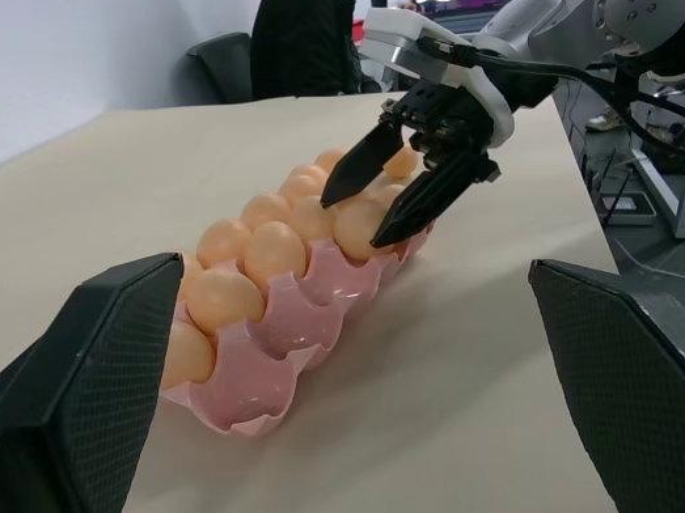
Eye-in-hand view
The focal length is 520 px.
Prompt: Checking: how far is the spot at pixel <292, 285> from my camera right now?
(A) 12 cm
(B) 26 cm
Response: B

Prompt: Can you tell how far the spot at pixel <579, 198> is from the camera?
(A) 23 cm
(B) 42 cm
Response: B

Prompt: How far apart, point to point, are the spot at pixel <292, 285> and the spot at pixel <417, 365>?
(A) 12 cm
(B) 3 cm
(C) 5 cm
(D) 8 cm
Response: D

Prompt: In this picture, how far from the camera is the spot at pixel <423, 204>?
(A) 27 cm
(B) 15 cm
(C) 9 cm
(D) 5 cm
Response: A

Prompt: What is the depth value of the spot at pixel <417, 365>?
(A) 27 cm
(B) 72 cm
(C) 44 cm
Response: A

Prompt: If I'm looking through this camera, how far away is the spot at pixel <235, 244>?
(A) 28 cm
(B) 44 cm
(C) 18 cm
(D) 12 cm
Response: A

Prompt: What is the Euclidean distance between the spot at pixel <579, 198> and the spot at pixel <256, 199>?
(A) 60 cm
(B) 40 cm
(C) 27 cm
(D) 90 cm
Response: C

